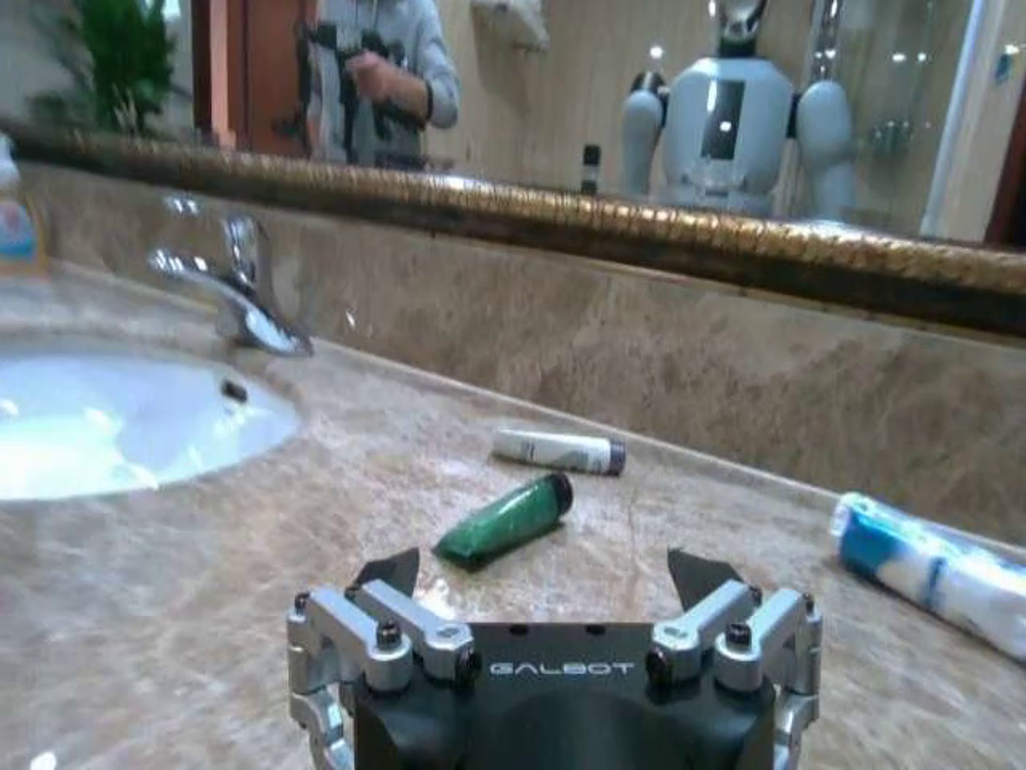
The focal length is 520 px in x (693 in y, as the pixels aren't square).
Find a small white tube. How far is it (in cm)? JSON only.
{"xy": [553, 449], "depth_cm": 44.3}
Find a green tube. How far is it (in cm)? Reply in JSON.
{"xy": [529, 512], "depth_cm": 33.5}
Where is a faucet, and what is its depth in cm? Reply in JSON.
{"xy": [250, 320], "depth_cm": 62.2}
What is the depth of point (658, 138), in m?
1.332
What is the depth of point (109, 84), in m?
1.109
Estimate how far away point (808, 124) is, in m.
1.147
